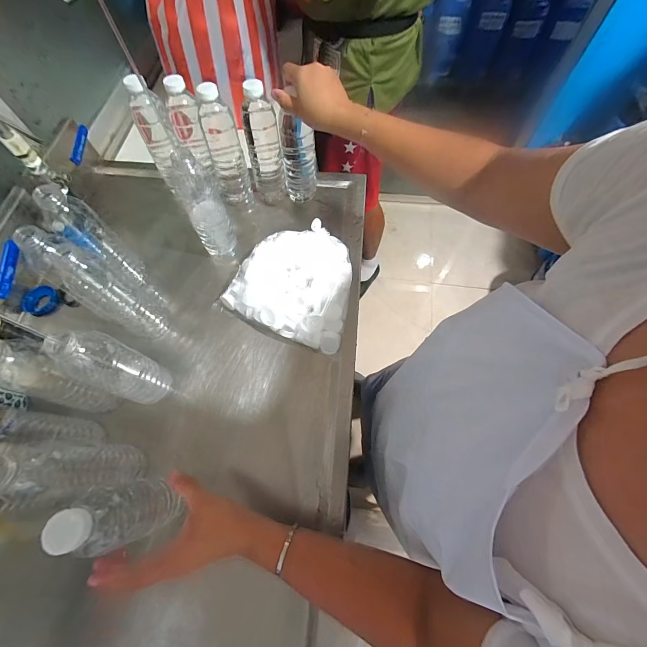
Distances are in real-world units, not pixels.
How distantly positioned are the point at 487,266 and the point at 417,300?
0.44 metres

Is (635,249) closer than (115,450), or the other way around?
(635,249)

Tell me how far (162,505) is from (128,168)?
2.292 feet

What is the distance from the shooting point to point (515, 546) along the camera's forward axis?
177mm

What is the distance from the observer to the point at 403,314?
4.872 ft

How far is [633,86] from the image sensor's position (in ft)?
3.88

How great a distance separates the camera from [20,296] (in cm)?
56.9

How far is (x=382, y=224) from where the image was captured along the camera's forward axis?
3.652 feet

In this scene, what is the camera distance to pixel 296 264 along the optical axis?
54.7 cm

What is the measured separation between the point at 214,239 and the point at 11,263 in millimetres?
275

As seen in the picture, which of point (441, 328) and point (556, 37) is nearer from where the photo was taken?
point (441, 328)

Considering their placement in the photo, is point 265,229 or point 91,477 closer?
point 91,477

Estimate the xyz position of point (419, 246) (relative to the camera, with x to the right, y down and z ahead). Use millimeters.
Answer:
(530, -425, 1722)

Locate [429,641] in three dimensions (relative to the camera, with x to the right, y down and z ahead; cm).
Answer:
(9.3, 28.0, 27.4)

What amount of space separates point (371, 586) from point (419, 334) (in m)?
1.21

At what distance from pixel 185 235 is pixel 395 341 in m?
1.04

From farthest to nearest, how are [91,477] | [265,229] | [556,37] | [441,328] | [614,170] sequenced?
[556,37], [265,229], [91,477], [441,328], [614,170]

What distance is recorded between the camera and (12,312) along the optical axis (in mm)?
561

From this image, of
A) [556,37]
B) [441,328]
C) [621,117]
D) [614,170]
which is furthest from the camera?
[556,37]

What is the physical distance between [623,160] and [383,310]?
4.217 feet

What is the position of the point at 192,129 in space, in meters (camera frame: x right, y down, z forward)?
(-0.231, -0.342, 0.549)

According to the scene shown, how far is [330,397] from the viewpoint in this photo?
495mm

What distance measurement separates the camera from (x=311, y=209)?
65.1 cm
